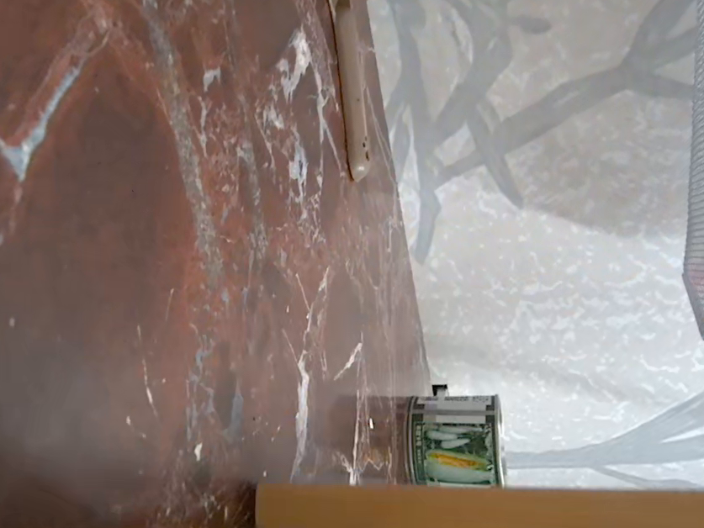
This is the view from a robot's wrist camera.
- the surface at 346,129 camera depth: 34.2 cm.
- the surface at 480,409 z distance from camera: 44.5 cm.
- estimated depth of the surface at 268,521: 17.9 cm.
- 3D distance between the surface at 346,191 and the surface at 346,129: 3.6 cm.
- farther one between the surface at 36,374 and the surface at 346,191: The surface at 346,191.
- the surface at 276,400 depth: 21.1 cm.
